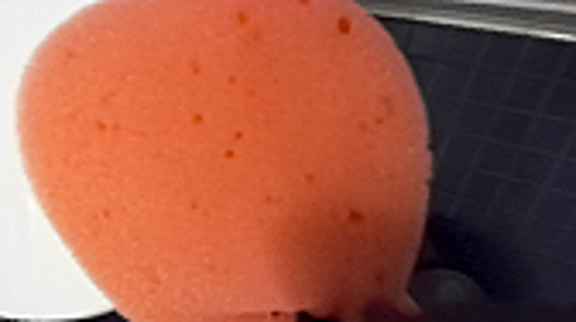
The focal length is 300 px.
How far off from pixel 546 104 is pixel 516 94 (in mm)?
45

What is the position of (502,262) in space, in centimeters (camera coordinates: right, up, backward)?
(39.6, -17.5, -52.9)

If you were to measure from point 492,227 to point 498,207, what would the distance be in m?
0.039

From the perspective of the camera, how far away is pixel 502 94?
1.540 ft

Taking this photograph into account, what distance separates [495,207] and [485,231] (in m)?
0.048

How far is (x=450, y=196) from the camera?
0.533 m

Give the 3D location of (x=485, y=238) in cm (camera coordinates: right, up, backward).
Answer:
(36.6, -13.3, -53.0)

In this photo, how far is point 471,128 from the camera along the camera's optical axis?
49.6 centimetres

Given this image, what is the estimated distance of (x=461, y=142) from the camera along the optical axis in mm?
506

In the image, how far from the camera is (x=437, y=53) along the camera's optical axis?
0.487 m

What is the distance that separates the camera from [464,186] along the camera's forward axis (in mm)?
521

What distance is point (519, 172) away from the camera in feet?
1.601

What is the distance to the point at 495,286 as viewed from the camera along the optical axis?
1.787 feet

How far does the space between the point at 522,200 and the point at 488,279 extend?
0.160 metres

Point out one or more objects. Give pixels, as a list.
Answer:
- sponge (224, 162)
